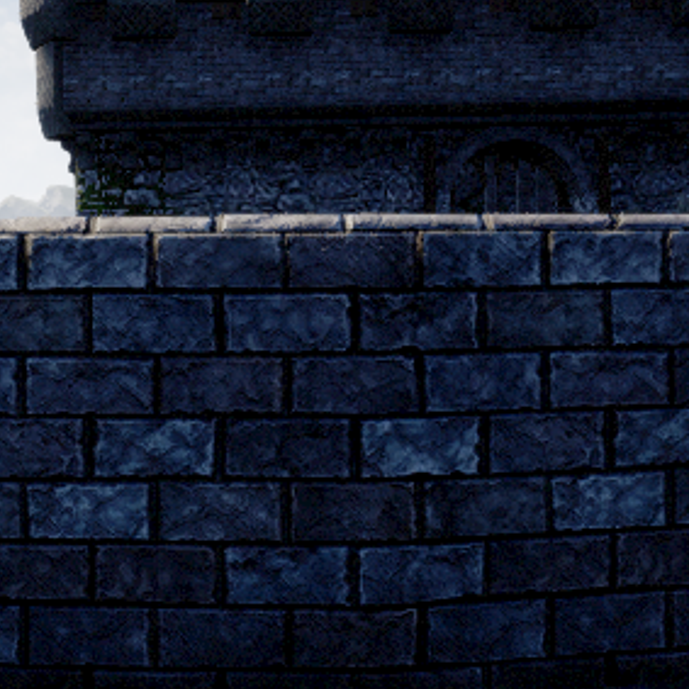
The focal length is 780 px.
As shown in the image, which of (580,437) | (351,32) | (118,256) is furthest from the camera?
(351,32)

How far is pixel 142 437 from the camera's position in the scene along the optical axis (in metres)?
1.66

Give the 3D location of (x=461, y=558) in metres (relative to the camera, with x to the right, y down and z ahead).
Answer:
(0.24, 0.44, 1.72)

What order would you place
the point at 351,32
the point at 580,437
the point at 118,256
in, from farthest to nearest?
1. the point at 351,32
2. the point at 580,437
3. the point at 118,256

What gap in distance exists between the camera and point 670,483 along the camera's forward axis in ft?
5.87

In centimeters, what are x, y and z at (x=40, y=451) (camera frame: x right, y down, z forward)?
(-65, 22, 166)

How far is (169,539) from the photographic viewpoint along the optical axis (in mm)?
1683

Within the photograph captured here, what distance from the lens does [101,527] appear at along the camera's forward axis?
1.68m

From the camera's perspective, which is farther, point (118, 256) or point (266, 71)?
point (266, 71)

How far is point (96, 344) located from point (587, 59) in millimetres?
16877

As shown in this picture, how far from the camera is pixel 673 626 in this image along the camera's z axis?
71.7 inches

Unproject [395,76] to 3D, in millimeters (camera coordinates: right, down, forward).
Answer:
(1089, -5823, 16343)

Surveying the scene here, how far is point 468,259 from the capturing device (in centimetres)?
166

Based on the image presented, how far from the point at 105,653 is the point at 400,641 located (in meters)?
0.62

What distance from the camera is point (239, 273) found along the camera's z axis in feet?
5.33

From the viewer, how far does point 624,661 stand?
1.81 metres

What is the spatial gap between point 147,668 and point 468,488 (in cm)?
77

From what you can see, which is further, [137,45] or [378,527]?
[137,45]

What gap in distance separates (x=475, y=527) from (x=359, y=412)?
351 millimetres

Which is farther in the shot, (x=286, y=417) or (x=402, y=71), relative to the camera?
(x=402, y=71)

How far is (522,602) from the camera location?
175cm

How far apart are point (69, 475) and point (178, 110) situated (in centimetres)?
1598

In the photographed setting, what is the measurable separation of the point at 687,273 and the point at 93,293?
1.29m
